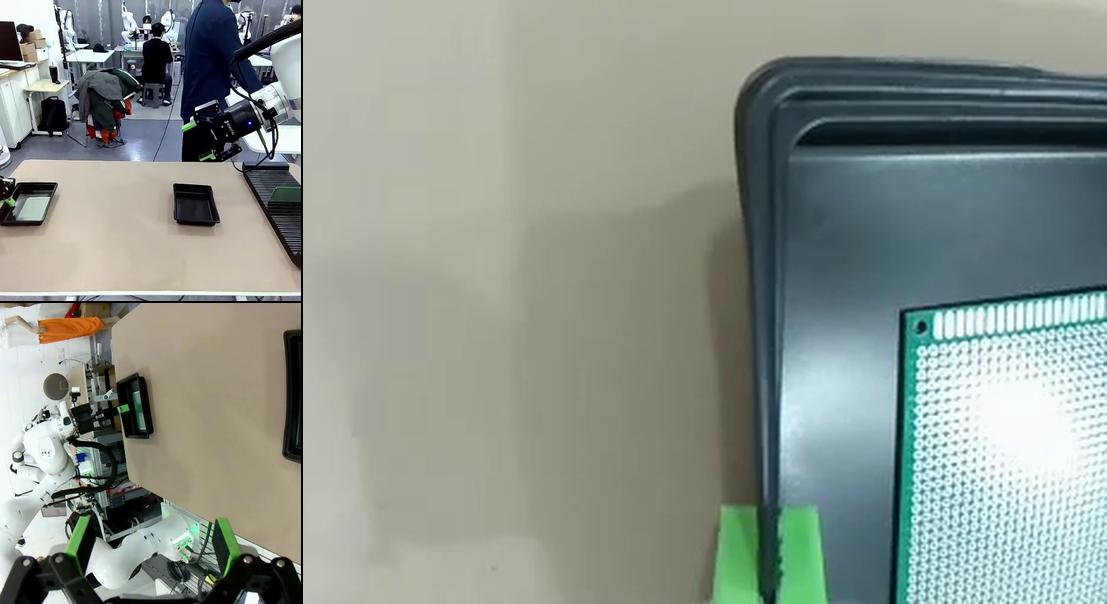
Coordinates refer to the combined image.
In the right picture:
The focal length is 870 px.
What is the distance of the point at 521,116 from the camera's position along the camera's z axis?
0.150m

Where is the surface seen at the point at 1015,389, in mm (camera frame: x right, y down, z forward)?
(62, 18, 165)

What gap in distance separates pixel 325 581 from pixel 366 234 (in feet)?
0.231

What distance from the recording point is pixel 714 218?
6.37 inches

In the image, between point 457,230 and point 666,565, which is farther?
point 666,565

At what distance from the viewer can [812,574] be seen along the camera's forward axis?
4.96 inches

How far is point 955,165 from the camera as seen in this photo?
0.152m

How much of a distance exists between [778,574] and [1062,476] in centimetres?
8.1

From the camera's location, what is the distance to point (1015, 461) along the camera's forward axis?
16.8 cm

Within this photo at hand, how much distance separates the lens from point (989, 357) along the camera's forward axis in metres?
0.162

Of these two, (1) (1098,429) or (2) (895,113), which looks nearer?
(2) (895,113)

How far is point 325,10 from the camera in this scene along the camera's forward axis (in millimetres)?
138

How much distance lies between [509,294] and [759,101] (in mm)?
66

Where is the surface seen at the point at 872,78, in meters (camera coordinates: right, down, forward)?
(0.023, -0.032, 0.117)

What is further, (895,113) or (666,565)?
(666,565)

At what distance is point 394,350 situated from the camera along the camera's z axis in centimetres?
15.2

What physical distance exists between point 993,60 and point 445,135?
112mm
